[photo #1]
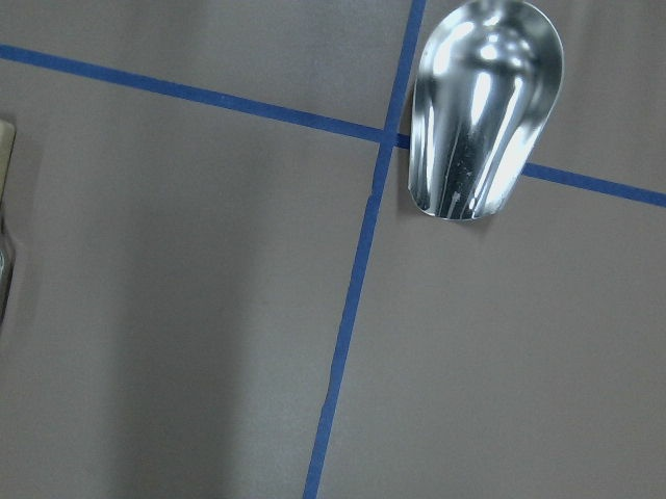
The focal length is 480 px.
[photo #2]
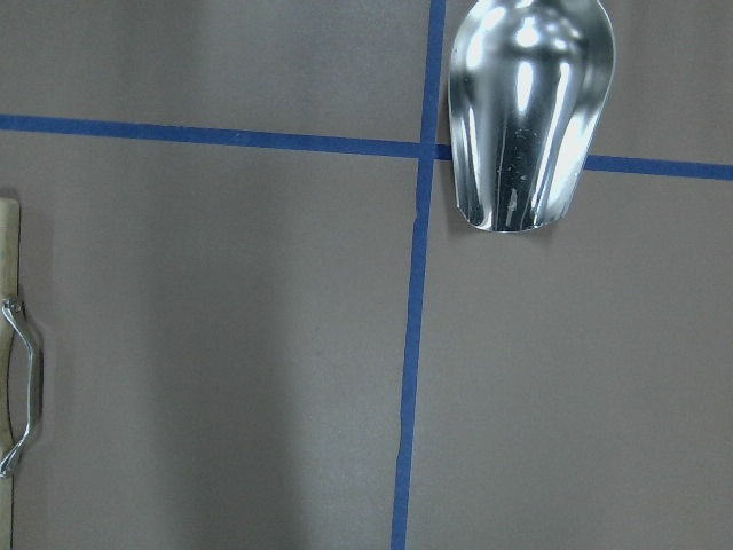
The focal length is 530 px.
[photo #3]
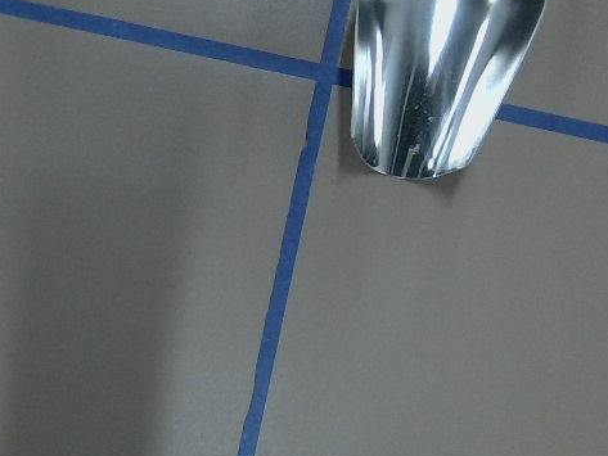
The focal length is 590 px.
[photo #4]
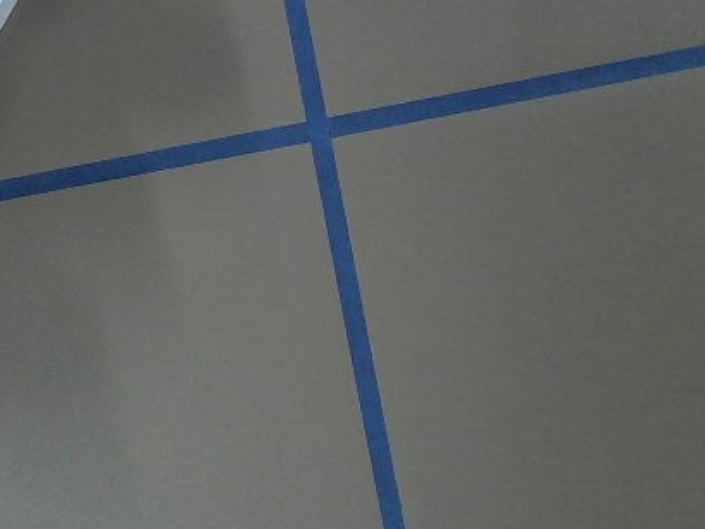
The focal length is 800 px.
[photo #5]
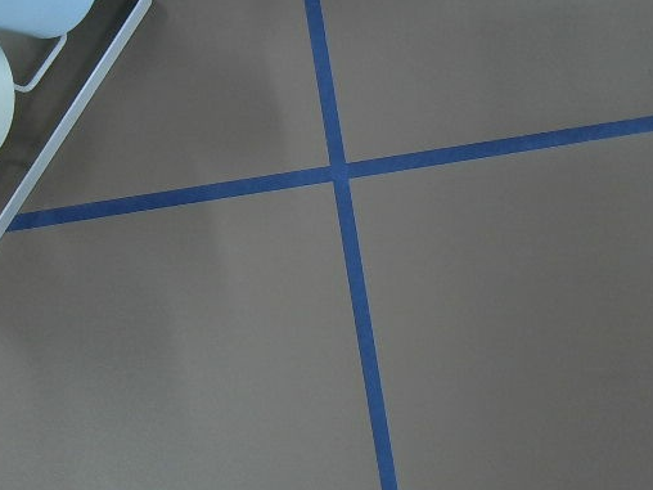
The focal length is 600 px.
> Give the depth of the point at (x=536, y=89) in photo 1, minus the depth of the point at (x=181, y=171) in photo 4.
-5 cm
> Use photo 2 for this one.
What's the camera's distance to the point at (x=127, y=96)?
approx. 34 cm
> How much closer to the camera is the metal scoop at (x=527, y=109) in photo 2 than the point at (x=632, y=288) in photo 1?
5 cm
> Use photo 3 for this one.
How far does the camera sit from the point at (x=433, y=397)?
approx. 35 cm
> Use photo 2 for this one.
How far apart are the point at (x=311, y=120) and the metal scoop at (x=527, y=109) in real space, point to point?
approx. 13 cm
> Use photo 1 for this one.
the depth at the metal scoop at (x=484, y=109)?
approx. 33 cm
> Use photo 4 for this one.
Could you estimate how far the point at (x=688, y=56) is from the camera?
approx. 39 cm
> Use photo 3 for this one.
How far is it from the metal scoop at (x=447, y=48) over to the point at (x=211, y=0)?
approx. 13 cm
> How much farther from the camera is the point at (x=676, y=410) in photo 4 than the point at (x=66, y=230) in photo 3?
6 cm
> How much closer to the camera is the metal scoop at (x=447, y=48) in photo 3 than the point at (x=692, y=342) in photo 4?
7 cm
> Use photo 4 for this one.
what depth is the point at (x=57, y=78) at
approx. 37 cm
